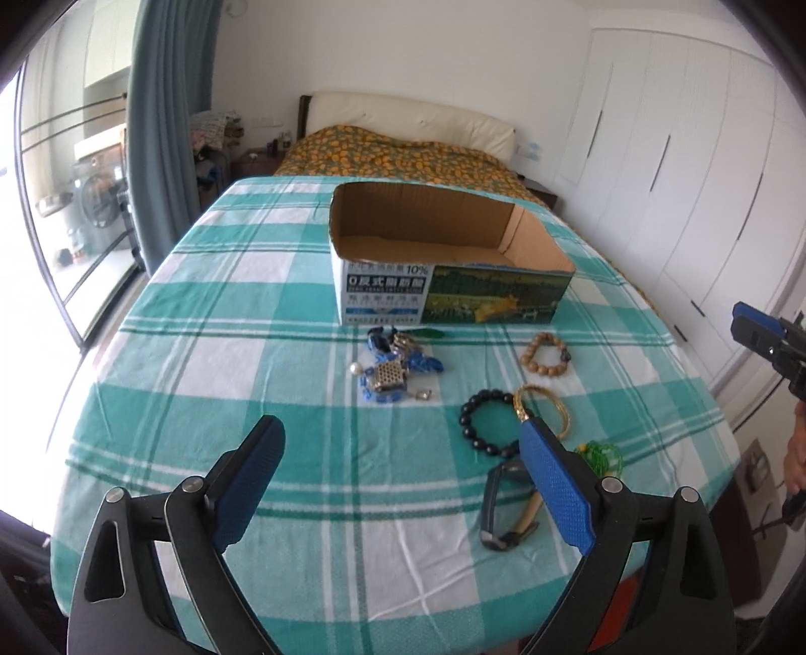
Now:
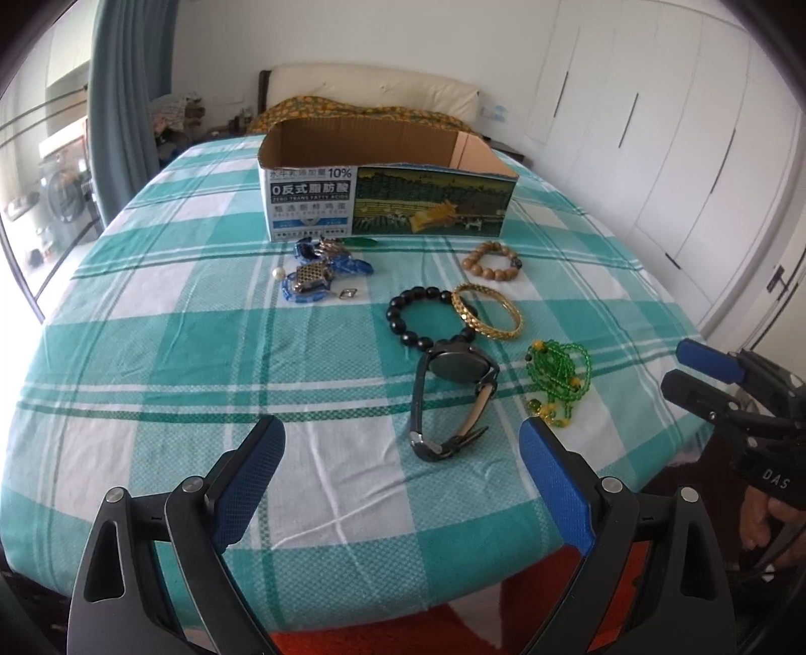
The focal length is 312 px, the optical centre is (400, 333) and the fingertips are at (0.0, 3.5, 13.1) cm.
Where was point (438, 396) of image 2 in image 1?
[500, 495]
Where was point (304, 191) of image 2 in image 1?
[380, 284]
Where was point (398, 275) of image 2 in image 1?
[465, 373]
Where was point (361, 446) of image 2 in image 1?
[441, 539]
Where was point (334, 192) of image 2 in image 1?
[409, 287]
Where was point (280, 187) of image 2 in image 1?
[357, 278]
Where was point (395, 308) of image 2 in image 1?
[467, 414]
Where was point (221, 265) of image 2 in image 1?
[294, 349]
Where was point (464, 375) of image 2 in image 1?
[523, 478]
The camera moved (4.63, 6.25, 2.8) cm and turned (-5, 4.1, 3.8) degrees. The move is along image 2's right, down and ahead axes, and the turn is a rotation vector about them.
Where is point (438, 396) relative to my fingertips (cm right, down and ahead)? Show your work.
In image 1: (500, 495)
Lens distortion: too large to triangulate
Estimated depth: about 20.1 cm
Right of the camera = (x - centre x) * depth / focal length = (438 - 400) * 20.1 / 312 = 2.4 cm
Down from the camera = (y - centre y) * depth / focal length = (396 - 333) * 20.1 / 312 = 4.1 cm
From the fingertips = (right, down, depth) - fingertips = (2.4, 4.1, 20.1) - (0.0, 3.5, 13.1) = (2.4, 0.6, 7.0) cm
Between the fingers? no
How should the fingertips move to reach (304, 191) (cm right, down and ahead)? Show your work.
In image 1: (380, 284)
Lens distortion: too large to triangulate
Estimated depth: about 26.1 cm
Right of the camera: about -9.0 cm
Down from the camera: about -13.3 cm
From the fingertips = (right, down, depth) - fingertips = (-9.0, -13.3, 26.1) - (0.0, 3.5, 13.1) = (-9.0, -16.8, 13.0) cm
Between the fingers? no
